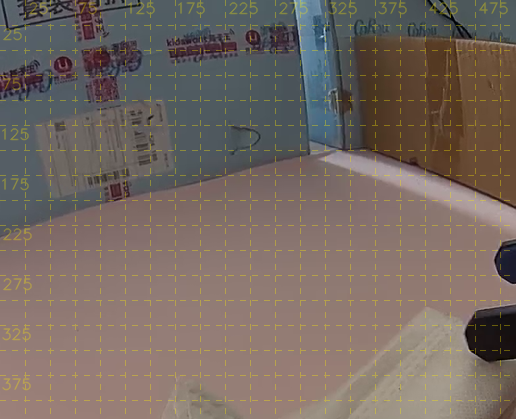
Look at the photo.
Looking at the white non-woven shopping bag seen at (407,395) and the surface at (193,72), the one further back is the surface at (193,72).
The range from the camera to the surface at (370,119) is 591 millimetres.
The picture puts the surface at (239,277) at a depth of 306 millimetres.
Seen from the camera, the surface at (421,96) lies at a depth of 488 millimetres.
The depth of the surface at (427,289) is 278 millimetres.
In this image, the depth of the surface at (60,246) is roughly 380 millimetres.
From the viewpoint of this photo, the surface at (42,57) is 414 millimetres away.
